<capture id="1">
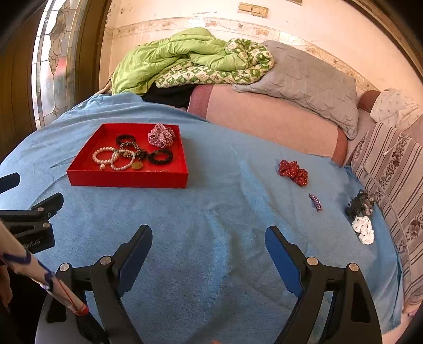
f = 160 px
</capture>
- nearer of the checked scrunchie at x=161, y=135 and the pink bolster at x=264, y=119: the checked scrunchie
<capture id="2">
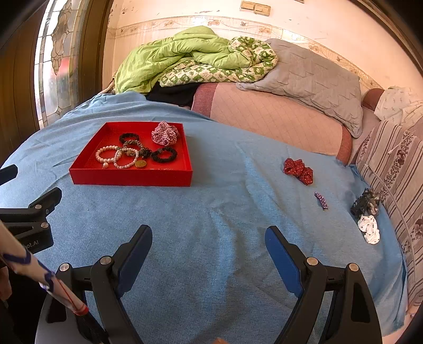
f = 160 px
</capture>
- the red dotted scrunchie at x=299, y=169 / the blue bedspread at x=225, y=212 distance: 24.6 cm
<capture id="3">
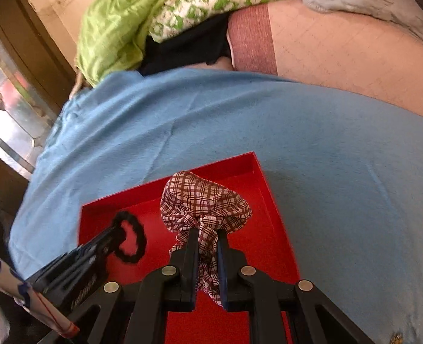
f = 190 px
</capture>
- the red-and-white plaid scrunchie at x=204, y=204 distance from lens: 12.4 cm
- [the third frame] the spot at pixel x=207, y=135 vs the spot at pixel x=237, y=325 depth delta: 14.4 cm
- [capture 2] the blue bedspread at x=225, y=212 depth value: 26.3 cm
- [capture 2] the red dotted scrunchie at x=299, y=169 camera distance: 37.0 cm
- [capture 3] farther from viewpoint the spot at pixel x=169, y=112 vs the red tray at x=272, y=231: the spot at pixel x=169, y=112
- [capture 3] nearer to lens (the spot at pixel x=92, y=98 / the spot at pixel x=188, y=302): the spot at pixel x=188, y=302
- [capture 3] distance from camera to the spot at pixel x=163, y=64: 40.4 cm
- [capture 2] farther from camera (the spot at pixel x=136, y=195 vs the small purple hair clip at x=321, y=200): the small purple hair clip at x=321, y=200
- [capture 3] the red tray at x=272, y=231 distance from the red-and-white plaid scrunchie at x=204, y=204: 9.5 cm
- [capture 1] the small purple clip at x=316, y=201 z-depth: 33.7 cm
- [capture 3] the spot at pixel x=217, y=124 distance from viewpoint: 28.6 cm
